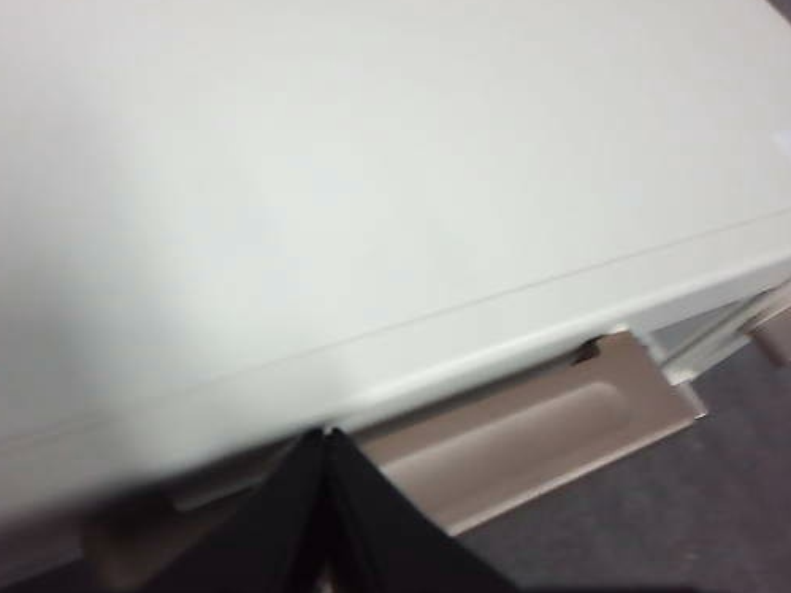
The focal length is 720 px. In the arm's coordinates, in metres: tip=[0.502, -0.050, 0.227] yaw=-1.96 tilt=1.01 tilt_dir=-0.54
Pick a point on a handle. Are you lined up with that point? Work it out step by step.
Handle: pixel (520, 443)
Spot straight below the gripper: (328, 485)
Offset right in the image ≈ 0.046 m
Offset up in the image ≈ 0.019 m
Image right, in the arm's axes = (cos(yaw), sin(yaw)) = (cos(-1.96), sin(-1.96)) = (-0.379, -0.925)
Image up, in the arm's axes = (-sin(yaw), cos(yaw)) = (0.925, -0.379)
Move = offset right * image right + offset up * image up = 0.046 * (-0.379, -0.925) + 0.019 * (0.925, -0.379) = (0.000, -0.050) m
Target = tip + move = (0.502, -0.050) + (0.000, -0.050) = (0.502, -0.100) m
Length of the move = sqrt(0.000^2 + (-0.050)^2) = 0.050 m
Lined up (within 0.02 m)? 0.050 >= 0.02, so no
